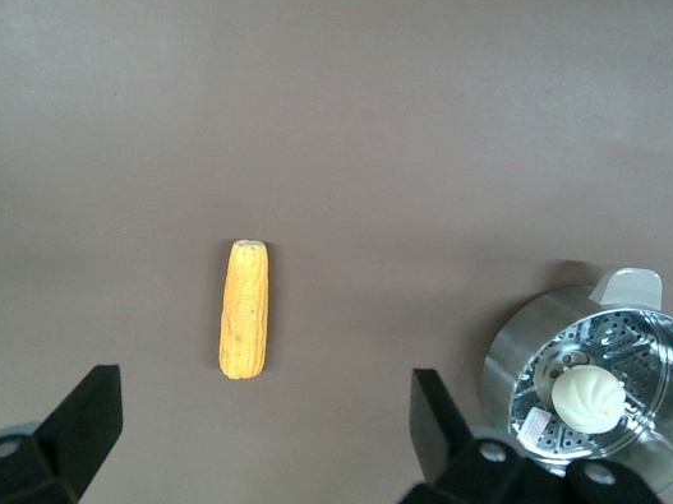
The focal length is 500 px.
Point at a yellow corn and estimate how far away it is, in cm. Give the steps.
Position in the image: (241, 356)
Endpoints: (241, 378), (248, 239)
Size in pixels = sqrt((248 - 241)^2 + (378 - 239)^2) = 139 px
Actual size ≈ 15.5 cm
Depth = focal length * actual size / size in pixels = 500 * 15.5 / 139 = 55.8 cm
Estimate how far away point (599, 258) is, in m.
0.581
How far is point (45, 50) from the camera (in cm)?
51.6
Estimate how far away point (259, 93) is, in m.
0.533
